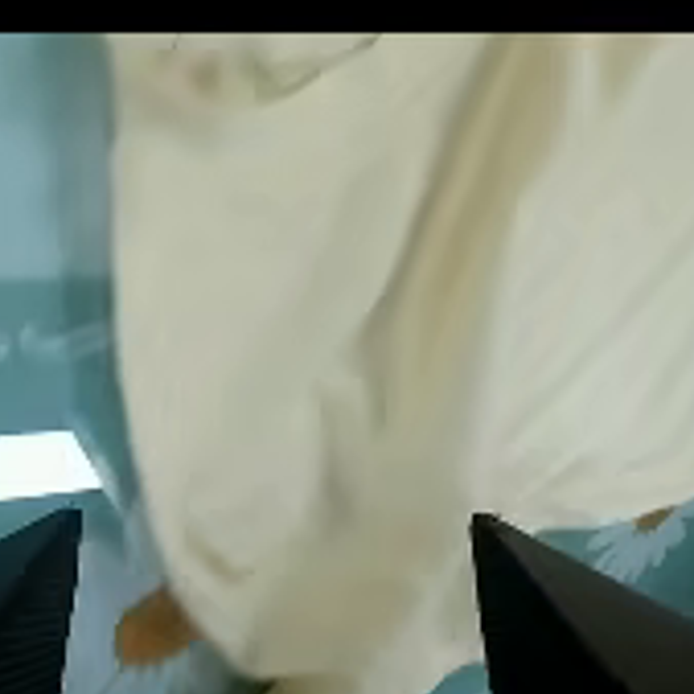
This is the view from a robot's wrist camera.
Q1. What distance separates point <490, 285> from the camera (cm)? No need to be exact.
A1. 34 cm

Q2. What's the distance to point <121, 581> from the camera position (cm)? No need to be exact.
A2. 30 cm

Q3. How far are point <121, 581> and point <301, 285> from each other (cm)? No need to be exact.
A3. 11 cm

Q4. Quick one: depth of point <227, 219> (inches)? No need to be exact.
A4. 11 in

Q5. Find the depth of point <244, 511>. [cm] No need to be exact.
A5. 32 cm

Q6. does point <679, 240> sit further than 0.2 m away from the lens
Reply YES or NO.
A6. YES

